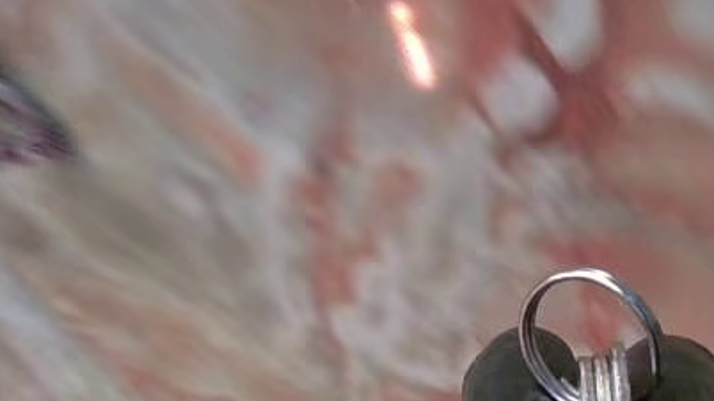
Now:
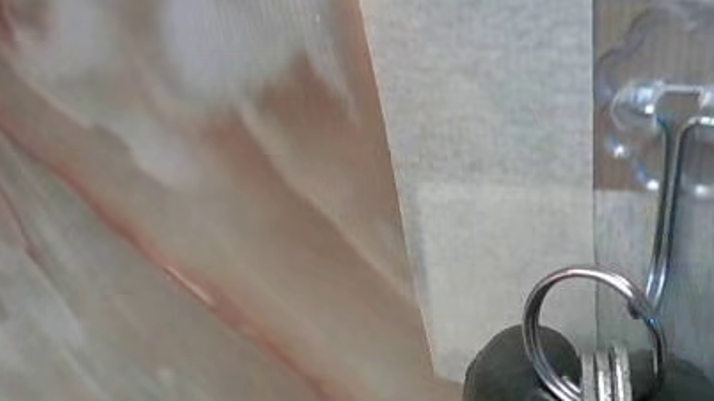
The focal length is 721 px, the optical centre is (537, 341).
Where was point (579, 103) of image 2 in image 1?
out of view
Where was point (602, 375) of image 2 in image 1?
moved
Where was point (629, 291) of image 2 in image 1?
moved
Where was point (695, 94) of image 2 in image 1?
out of view
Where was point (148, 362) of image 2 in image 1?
out of view
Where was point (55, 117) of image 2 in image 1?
out of view
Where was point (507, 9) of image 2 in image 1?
out of view
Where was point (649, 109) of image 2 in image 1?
out of view
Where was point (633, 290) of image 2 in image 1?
moved
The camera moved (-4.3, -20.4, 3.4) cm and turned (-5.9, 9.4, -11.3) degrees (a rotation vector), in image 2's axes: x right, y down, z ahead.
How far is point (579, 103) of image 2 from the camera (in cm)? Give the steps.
Same point in image 1: out of view, so can't triangulate
Depth by eye ≈ 9.1 cm
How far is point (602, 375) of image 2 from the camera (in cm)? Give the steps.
Same point in image 1: it moved, so can't triangulate
Depth by eye ≈ 9.5 cm
